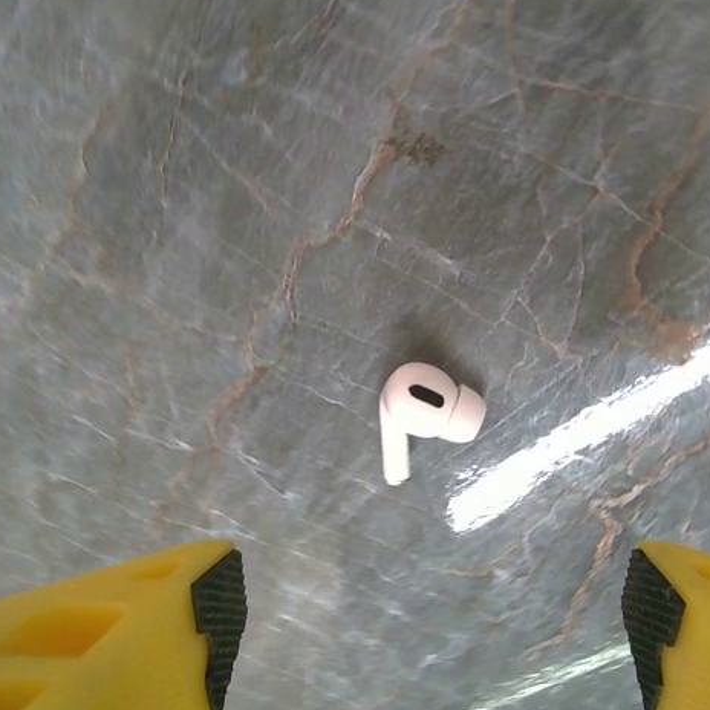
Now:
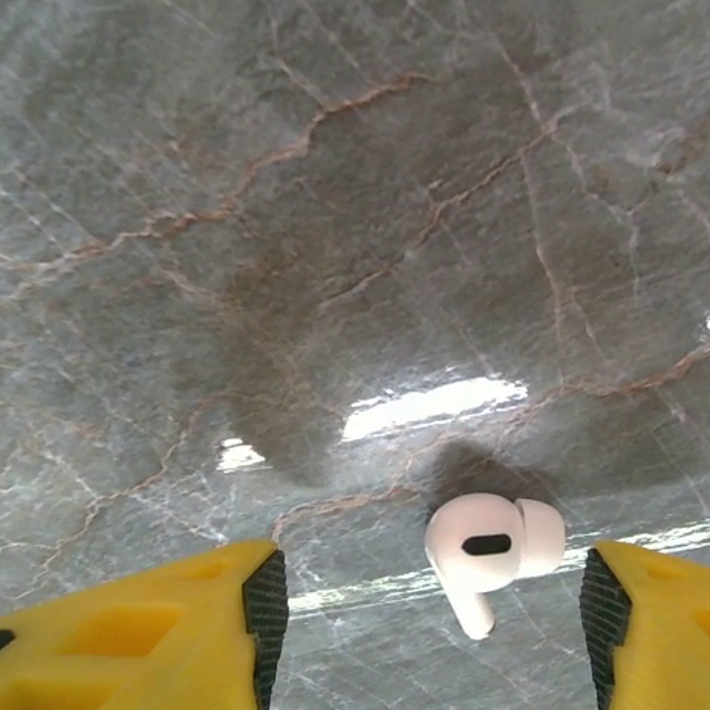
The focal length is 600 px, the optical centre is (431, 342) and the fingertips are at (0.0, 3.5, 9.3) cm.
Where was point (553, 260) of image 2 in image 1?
[235, 167]
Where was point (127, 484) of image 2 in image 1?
[122, 424]
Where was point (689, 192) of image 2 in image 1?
[274, 82]
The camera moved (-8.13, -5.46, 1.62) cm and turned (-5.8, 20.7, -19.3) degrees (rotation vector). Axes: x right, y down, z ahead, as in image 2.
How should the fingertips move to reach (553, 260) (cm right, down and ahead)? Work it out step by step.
Same point in image 1: (235, 167)
Lens distortion: small
With the camera's turn undone = (235, 167) rotated by (5.8, -20.7, 19.3) degrees = (43, -55)
Shift in x = 43 - 553 = -510 px
Pixels from centre = 43 - 431 = -388 px
Depth = (focal length * move right - pixels from centre * move ahead) / shift = (600 * (-8.13) - (-388) * 1.62) / (-510) = (-4878 - (-628.56)) / (-510) = -4249.44 / (-510) = 8.3 cm
Right of the camera = (x - centre x) * depth / focal length = (553 - 431) * 8.3 / 600 = 1.7 cm
Down from the camera = (y - centre y) * depth / focal length = (260 - 342) * 8.3 / 600 = -1.1 cm
From the fingertips = (right, down, depth) - fingertips = (1.7, -1.1, 8.3) - (0.0, 3.5, 9.3) = (1.7, -4.6, -1.0) cm
Between the fingers? no
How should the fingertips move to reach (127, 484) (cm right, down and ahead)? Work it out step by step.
Same point in image 1: (122, 424)
Lens distortion: small
With the camera's turn undone = (122, 424) rotated by (5.8, -20.7, 19.3) degrees = (-233, 194)
Shift in x = -233 - 127 = -360 px
Pixels from centre = -233 - 431 = -664 px
Depth = (focal length * move right - pixels from centre * move ahead) / shift = (600 * (-8.13) - (-664) * 1.62) / (-360) = (-4878 - (-1075.68)) / (-360) = -3802.32 / (-360) = 10.6 cm
Right of the camera = (x - centre x) * depth / focal length = (127 - 431) * 10.6 / 600 = -5.4 cm
Down from the camera = (y - centre y) * depth / focal length = (484 - 342) * 10.6 / 600 = 2.5 cm
From the fingertips = (right, down, depth) - fingertips = (-5.4, 2.5, 10.6) - (0.0, 3.5, 9.3) = (-5.4, -1.0, 1.3) cm
Between the fingers? no
